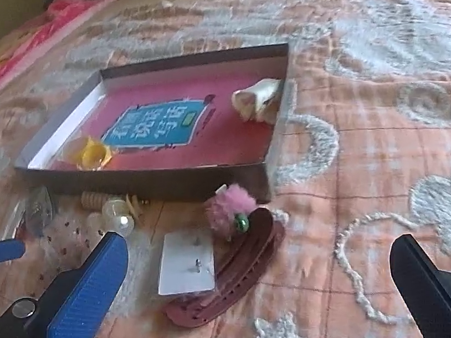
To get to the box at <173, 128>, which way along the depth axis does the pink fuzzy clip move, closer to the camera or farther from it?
farther
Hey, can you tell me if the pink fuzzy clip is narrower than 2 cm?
no
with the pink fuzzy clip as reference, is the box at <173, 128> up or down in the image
up
